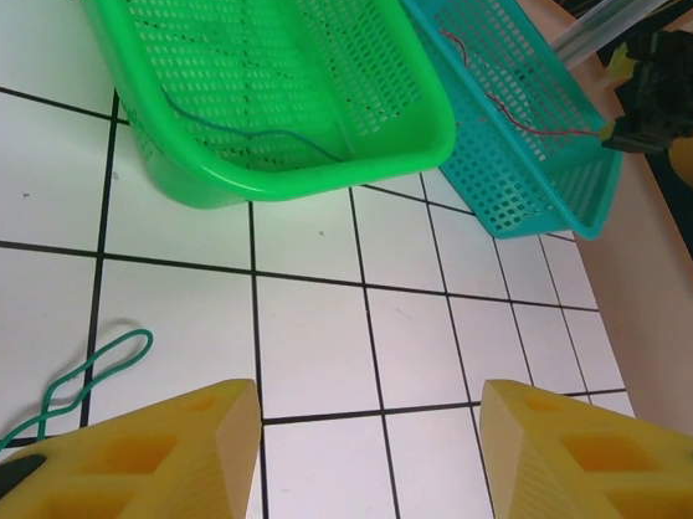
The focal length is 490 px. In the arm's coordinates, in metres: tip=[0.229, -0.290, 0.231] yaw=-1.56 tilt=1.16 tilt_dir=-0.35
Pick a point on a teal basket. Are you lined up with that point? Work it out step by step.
Teal basket: at (527, 183)
Where the gripper would land if it went straight down: (82, 482)
Gap right in the image ~ 0.297 m
Gap up in the image ~ 0.270 m
Image right, in the arm's axes = (cos(yaw), sin(yaw)) = (cos(-1.56), sin(-1.56)) = (0.011, -1.000)
Image up, in the arm's axes = (-sin(yaw), cos(yaw)) = (1.000, 0.011)
Move = gap right * image right + gap up * image up = 0.297 * (0.011, -1.000) + 0.270 * (1.000, 0.011) = (0.273, -0.294) m
Target = tip + move = (0.229, -0.290) + (0.273, -0.294) = (0.502, -0.584) m
Length of the move = sqrt(0.273**2 + (-0.294)**2) = 0.401 m
Lined up (within 0.02 m)? 0.401 >= 0.02, so no
